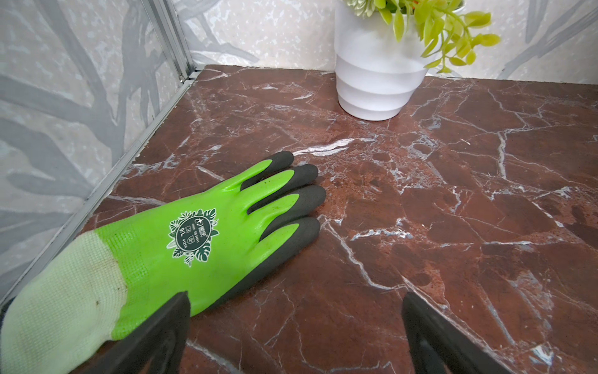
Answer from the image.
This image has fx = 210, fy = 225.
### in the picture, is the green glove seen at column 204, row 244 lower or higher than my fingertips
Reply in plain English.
The green glove seen at column 204, row 244 is higher in the picture.

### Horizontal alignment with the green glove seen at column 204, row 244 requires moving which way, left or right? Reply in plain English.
To grasp the green glove seen at column 204, row 244, the jaws have to slide left.

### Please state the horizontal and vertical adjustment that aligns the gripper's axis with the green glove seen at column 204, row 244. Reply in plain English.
The in-plane displacement from the gripper axis to the green glove seen at column 204, row 244 amounts to 73 mm left and 25 mm down.

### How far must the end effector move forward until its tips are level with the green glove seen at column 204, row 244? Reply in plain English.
Depth-wise, along the approach, the green glove seen at column 204, row 244 lies in front of the fingers by 65 mm.

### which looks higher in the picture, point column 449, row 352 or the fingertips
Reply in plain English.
In the picture, the fingertips appear higher than point column 449, row 352.

